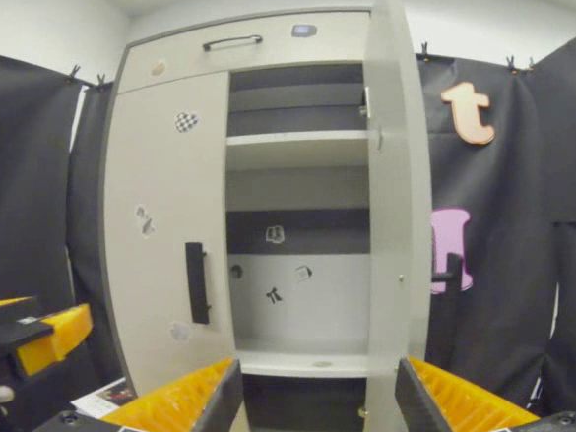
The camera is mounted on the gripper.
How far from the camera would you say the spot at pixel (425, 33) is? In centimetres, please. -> It's about 106.3 centimetres away.
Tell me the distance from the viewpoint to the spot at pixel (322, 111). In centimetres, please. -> 77.8 centimetres.
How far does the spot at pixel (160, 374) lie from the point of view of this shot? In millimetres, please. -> Around 520 millimetres.
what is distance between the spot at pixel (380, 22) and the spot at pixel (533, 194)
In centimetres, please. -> Approximately 102.1 centimetres.
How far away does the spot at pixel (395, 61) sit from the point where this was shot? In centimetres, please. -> Looks like 23.2 centimetres.
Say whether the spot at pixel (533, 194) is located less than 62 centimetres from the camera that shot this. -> no
